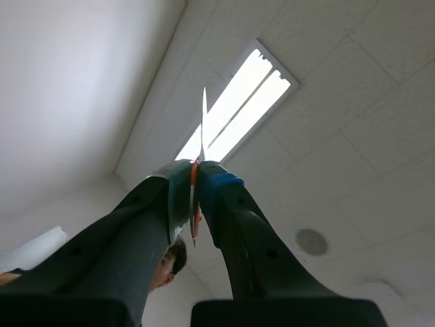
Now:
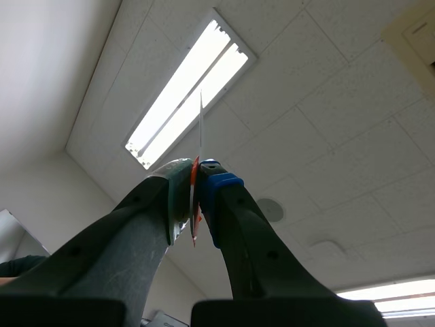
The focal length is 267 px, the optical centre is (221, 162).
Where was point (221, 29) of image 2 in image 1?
[263, 57]
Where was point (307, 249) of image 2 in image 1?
[355, 289]
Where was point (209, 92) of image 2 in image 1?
[250, 119]
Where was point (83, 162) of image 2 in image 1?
[130, 184]
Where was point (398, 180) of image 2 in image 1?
out of view
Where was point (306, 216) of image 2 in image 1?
[354, 251]
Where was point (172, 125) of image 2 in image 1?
[214, 150]
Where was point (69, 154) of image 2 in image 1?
[118, 176]
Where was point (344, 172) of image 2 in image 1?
[397, 203]
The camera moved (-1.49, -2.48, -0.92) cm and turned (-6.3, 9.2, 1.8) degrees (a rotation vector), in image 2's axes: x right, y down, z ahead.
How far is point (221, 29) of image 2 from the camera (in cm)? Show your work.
In image 1: (263, 57)
Lens distortion: small
Corrected for the turn = (263, 57) rotated by (6.3, -9.2, -1.8) degrees = (217, 22)
Parallax in y = 22 - 29 = -7 px, too small to triangulate
Depth by eye ~ 123.4 cm
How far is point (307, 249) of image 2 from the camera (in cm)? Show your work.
In image 1: (355, 289)
Lens distortion: small
Corrected for the turn = (355, 289) rotated by (6.3, -9.2, -1.8) degrees = (304, 245)
Parallax in y = 245 - 249 = -4 px, too small to triangulate
Depth by eye ~ 169.1 cm
